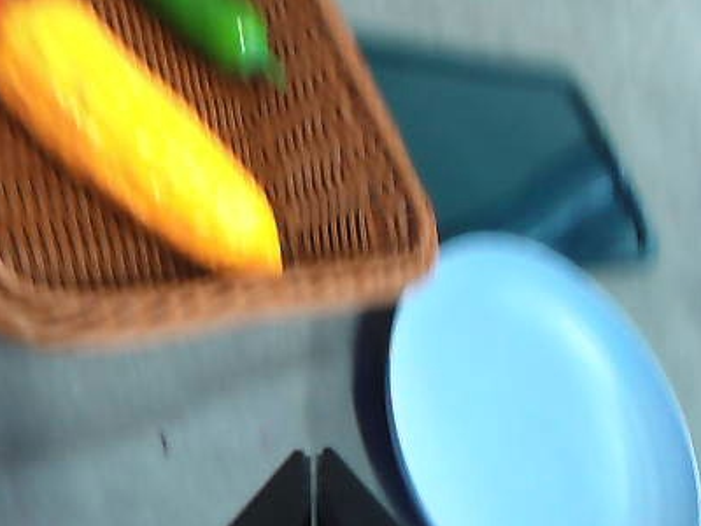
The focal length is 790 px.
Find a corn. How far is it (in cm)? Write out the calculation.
Position in the image: (62, 72)
Edge pixels: (92, 184), (179, 97)
Span in the image = √((179 - 92)² + (184 - 97)²) = 123 px
Physical span ≈ 4.7 cm
Depth = focal length × physical span / span in the image = 790 × 4.7 / 123 = 30.2 cm
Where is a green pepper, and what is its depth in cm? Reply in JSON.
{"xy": [209, 14], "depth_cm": 35.6}
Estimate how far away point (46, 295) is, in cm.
23.1
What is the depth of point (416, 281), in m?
0.319
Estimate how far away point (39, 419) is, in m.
0.280
